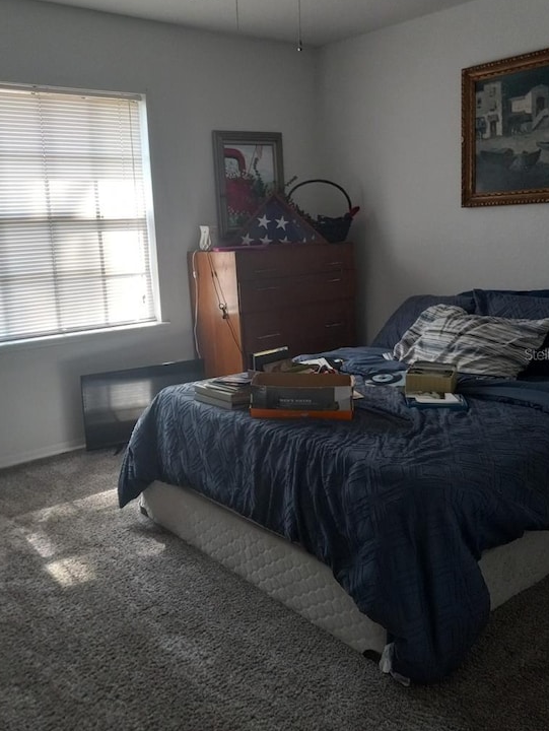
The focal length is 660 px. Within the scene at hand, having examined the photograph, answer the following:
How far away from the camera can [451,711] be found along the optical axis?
175 cm

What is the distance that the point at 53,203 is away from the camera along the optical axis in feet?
12.3

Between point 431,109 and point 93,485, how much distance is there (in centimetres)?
302

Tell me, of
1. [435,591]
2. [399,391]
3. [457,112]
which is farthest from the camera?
[457,112]

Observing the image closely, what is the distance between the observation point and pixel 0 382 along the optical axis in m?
3.64

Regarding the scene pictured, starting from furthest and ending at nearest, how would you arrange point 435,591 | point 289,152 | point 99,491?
point 289,152 → point 99,491 → point 435,591

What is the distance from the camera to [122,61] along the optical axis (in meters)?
3.87

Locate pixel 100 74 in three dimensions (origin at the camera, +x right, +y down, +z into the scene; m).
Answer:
(-1.01, -1.69, 3.79)

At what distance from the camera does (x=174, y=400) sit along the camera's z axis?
2.79 m

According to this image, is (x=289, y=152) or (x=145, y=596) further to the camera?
(x=289, y=152)

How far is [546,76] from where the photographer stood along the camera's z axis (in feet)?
11.5

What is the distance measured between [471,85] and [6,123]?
2.65m

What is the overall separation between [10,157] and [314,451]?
2577 mm

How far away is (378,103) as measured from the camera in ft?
14.5

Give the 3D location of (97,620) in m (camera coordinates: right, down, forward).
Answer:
(-0.59, 0.85, 2.21)

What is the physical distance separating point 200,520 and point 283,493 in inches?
23.3

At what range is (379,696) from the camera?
5.93 ft

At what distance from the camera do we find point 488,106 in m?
3.79

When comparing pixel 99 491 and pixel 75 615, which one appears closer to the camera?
pixel 75 615

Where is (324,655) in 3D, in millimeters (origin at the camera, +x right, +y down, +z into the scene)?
(149, 869, 1992)

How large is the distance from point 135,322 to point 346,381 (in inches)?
84.0

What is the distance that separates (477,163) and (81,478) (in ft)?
9.49

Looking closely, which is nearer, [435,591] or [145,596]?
[435,591]
